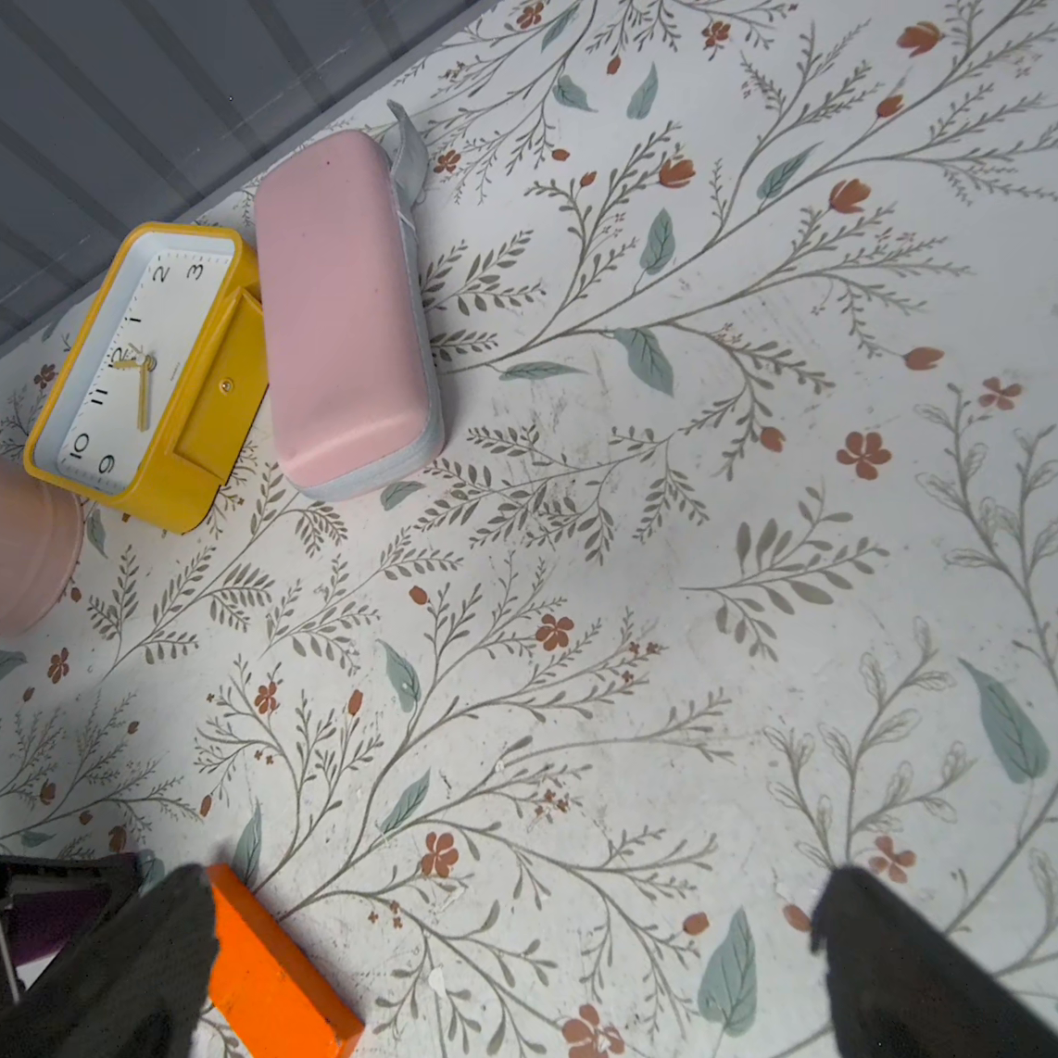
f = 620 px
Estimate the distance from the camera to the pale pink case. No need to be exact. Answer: 258 mm
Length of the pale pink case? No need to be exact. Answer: 171 mm
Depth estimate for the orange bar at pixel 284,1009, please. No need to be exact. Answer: 228 mm
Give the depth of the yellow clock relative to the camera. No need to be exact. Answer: 322 mm
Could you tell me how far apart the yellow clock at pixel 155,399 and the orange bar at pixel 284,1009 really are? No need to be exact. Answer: 267 mm
